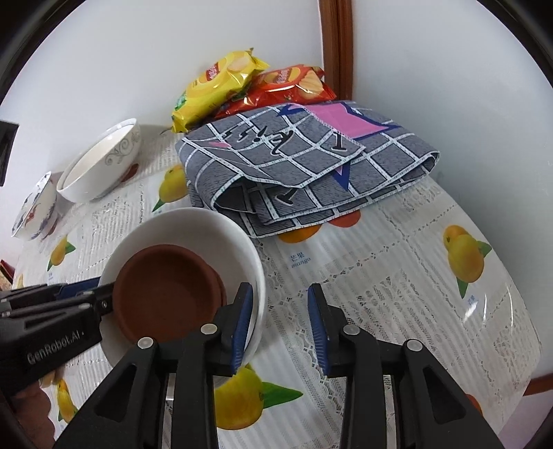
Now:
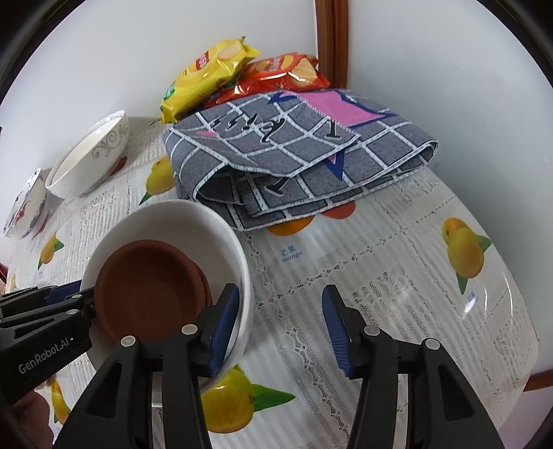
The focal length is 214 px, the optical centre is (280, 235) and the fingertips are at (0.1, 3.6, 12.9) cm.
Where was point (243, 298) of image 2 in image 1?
[258, 300]
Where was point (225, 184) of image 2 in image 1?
[238, 194]
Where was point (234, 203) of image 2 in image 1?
[246, 212]
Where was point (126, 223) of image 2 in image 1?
[143, 229]
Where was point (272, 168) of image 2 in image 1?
[282, 179]
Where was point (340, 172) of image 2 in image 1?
[346, 183]
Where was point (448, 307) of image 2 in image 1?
[449, 310]
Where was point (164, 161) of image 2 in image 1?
[176, 169]
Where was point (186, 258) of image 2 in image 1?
[203, 262]
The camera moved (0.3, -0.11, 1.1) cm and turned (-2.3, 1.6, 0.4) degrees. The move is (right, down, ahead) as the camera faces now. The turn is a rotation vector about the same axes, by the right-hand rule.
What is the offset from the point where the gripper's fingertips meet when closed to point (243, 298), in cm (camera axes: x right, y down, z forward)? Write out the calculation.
Match in image 1: (258, 300)
Lens distortion: small
Without the rotation = (258, 300) rotated by (2.3, -1.6, -0.4) degrees = (253, 291)
Parallax in x = 253 - 243 = 10 px
Pixels from centre = 253 - 280 = -27 px
Depth = (focal length × move right - pixels from centre × move ahead) / parallax = (214 × 0.3 - (-27) × 1.1) / 10 = (64.2 - (-29.7)) / 10 = 93.9 / 10 = 9.4 cm
Right of the camera ≈ -1.7 cm
Down from the camera ≈ 2.9 cm
Offset = (right, down, depth) - fingertips = (-1.7, 2.9, 9.4) - (0.1, 3.6, 12.9) = (-1.8, -0.7, -3.5) cm
Between the fingers? maybe
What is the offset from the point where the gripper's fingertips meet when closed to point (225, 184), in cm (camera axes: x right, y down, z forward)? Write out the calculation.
Match in image 1: (238, 194)
Lens distortion: small
Without the rotation = (238, 194) rotated by (2.3, -1.6, -0.4) degrees = (231, 185)
Parallax in x = 231 - 225 = 6 px, too small to triangulate
Depth by eye ≈ 17.0 cm
Right of the camera ≈ -4.6 cm
Down from the camera ≈ -4.2 cm
Offset = (right, down, depth) - fingertips = (-4.6, -4.2, 17.0) - (0.1, 3.6, 12.9) = (-4.7, -7.8, 4.1) cm
Between the fingers? no
